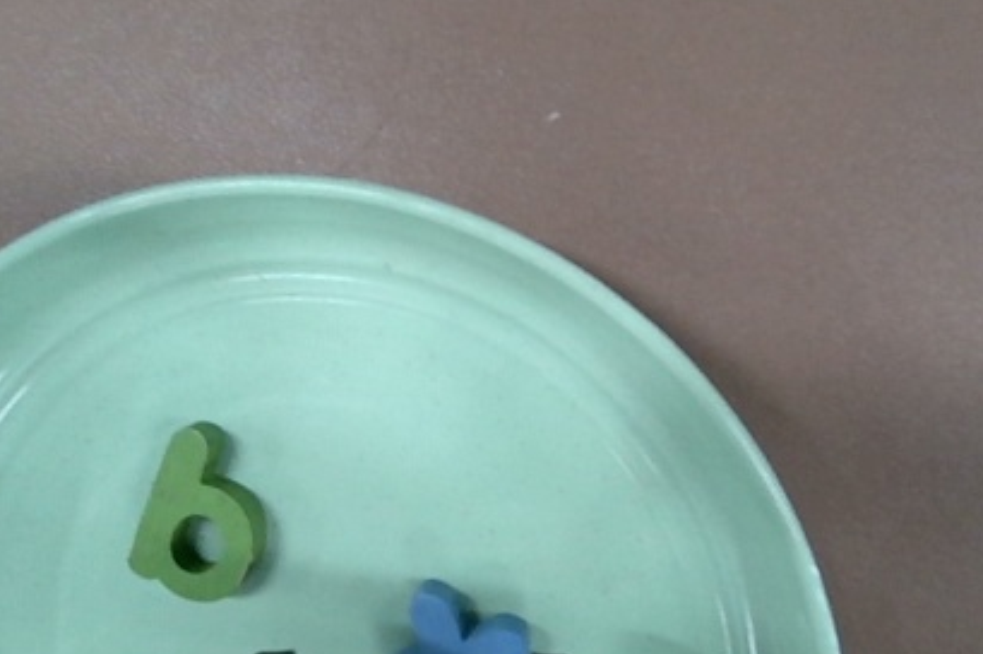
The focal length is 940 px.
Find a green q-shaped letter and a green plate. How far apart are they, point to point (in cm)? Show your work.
Green q-shaped letter: pixel (188, 496), depth: about 18.4 cm
Green plate: pixel (445, 407), depth: about 18.0 cm
Gap across the image: about 5.4 cm
Depth gap = 18.4 - 18.0 = 0.4 cm
Distance = sqrt(gap across the image^2 + depth gap^2) = sqrt(5.4^2 + 0.4^2) = 5.4 cm
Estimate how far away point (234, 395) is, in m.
0.186
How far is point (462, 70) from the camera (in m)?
0.179
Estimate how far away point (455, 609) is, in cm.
18.0
